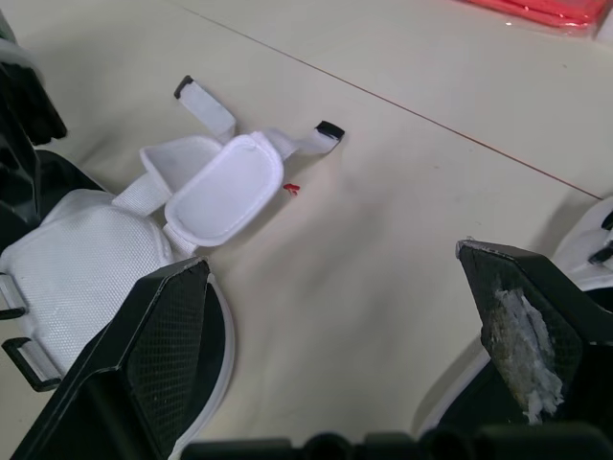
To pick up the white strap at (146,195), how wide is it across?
Around 2.3 centimeters, I'd say.

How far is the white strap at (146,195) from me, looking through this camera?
Looks like 21.9 centimeters.

